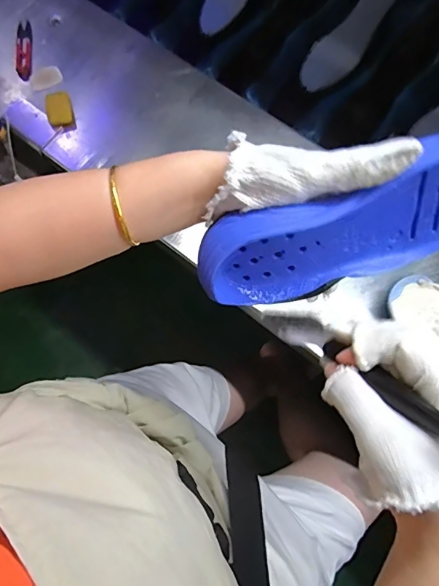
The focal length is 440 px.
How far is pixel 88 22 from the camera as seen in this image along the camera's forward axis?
0.66 meters

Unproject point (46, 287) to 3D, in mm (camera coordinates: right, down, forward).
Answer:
(-515, -17, 1255)

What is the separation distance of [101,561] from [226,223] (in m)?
0.21

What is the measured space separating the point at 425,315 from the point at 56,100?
56.4 cm

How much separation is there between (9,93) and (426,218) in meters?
0.60

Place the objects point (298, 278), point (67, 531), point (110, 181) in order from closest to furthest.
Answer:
point (67, 531) → point (110, 181) → point (298, 278)

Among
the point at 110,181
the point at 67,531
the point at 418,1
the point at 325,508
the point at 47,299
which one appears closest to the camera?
the point at 67,531

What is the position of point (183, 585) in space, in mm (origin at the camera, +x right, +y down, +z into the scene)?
(-19, 149, 225)

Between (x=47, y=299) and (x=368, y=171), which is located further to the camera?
(x=47, y=299)

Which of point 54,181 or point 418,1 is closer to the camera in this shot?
point 54,181

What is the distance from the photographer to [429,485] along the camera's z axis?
0.794 ft

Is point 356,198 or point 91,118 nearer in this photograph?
point 356,198

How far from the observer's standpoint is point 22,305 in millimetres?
1239

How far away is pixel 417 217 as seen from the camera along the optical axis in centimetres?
33.1

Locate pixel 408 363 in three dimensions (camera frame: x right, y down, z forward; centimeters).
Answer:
(10.9, 4.1, 26.8)

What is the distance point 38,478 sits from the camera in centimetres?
20.7

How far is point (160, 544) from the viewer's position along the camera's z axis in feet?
0.73

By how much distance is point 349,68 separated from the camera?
676 mm

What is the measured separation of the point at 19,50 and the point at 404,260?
0.63 metres

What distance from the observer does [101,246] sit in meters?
0.33

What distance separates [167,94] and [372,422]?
0.55 metres

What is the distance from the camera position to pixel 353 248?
13.41 inches

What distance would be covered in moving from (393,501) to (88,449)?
16.9cm
